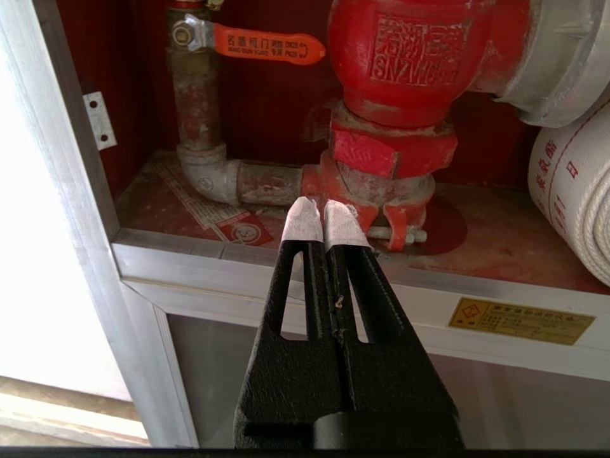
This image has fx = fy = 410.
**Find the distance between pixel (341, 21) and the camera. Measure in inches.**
9.9

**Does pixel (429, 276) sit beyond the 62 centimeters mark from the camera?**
no

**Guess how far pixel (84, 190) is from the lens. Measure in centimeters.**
28.2

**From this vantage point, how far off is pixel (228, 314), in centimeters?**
34.8

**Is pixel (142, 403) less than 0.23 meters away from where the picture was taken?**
no

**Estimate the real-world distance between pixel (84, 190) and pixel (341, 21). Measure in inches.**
8.1

